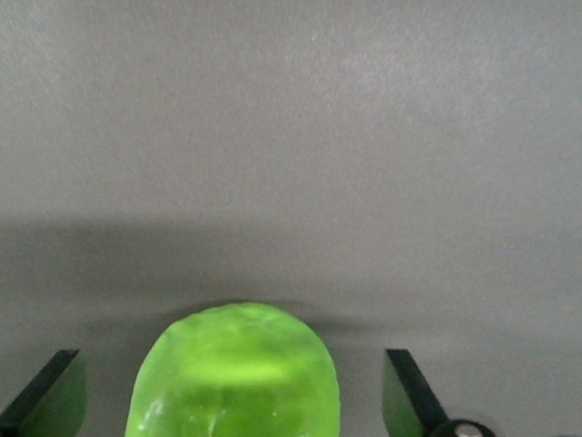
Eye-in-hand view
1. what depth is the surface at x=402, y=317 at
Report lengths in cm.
The camera is 21.9 cm from the surface at x=402, y=317.
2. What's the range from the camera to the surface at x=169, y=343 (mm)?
I'd say 175 mm.
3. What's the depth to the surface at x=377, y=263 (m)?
The camera is 0.214 m from the surface at x=377, y=263.
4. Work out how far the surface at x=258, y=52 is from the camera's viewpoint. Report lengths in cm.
It's roughly 19.6 cm from the lens.
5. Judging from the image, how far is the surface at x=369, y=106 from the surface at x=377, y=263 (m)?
About 0.065 m.
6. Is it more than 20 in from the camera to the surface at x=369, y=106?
no
